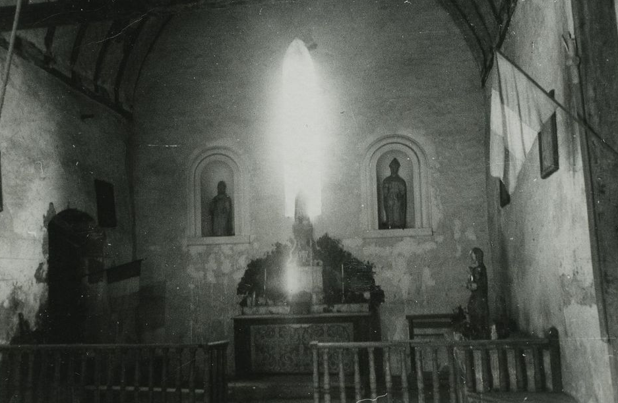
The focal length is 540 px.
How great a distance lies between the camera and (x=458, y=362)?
535cm

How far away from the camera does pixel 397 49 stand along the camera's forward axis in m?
9.54

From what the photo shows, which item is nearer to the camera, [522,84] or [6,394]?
[522,84]

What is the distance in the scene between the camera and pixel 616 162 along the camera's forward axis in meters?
3.78

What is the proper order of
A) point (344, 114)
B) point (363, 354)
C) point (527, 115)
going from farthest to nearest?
point (344, 114), point (363, 354), point (527, 115)

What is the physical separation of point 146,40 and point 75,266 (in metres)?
4.36

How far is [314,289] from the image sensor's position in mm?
8726

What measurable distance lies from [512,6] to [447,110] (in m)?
2.94

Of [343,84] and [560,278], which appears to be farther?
[343,84]

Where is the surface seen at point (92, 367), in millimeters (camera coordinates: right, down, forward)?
(-3049, 2342, 7679)

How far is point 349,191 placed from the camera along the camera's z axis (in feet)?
31.1

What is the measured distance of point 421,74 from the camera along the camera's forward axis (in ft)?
30.9

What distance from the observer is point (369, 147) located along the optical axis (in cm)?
949

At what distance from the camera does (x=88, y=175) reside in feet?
28.2

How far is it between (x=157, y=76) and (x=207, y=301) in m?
4.32

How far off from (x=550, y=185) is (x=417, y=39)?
5150 mm

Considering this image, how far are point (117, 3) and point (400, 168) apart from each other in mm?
5312

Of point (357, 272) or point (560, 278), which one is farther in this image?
point (357, 272)

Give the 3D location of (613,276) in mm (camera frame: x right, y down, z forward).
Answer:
(2124, 523, 3709)

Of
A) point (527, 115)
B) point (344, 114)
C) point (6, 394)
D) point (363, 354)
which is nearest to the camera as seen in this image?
point (527, 115)

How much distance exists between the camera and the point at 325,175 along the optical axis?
956 centimetres

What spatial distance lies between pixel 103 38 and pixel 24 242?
3.83 m

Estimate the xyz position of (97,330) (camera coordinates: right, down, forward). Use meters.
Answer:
(-3.25, 1.99, 8.41)
